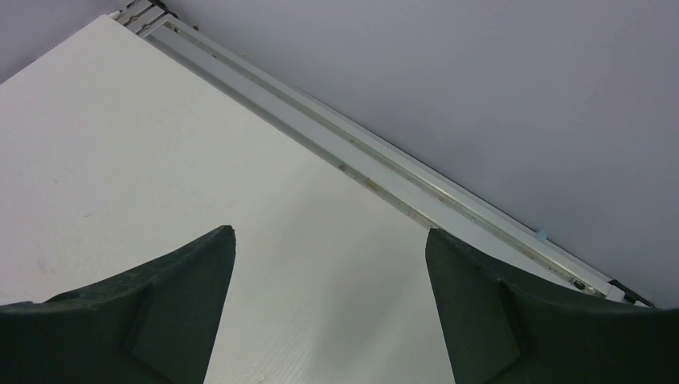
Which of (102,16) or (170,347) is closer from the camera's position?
(170,347)

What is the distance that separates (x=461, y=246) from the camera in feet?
0.389

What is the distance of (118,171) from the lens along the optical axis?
351mm

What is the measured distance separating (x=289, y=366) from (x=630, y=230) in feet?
0.895

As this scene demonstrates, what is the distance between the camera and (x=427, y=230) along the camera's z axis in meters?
0.297

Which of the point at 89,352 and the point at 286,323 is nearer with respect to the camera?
the point at 89,352

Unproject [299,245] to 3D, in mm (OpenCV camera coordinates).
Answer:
(-33, 46, 299)

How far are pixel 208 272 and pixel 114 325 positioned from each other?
0.050 metres

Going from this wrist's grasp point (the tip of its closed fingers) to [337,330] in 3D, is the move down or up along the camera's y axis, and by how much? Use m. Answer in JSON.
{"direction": "down", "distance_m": 0.089}

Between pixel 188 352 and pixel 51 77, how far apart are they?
1.591 ft

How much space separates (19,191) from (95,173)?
7.8 cm

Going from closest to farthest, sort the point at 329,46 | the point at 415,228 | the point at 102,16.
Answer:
the point at 415,228 < the point at 329,46 < the point at 102,16

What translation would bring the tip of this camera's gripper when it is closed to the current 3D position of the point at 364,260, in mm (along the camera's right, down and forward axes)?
(26, 39, 140)

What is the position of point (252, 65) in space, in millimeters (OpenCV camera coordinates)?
(-103, -155, 423)

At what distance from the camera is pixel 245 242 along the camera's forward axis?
0.304 metres

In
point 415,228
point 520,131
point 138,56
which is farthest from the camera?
point 138,56

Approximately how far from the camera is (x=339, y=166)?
339 millimetres

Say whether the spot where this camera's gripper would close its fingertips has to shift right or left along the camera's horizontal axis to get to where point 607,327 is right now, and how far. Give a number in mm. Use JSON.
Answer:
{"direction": "right", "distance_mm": 44}

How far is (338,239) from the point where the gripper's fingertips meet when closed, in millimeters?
152

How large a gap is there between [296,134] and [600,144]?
256mm

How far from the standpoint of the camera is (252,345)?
10.45 inches

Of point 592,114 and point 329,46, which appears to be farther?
point 329,46

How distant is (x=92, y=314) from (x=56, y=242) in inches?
13.27

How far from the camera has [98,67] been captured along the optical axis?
42.5 cm

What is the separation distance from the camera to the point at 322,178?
327 mm

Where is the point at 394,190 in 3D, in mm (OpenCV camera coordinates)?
(53, -1, 320)

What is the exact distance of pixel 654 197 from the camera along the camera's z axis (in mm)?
222
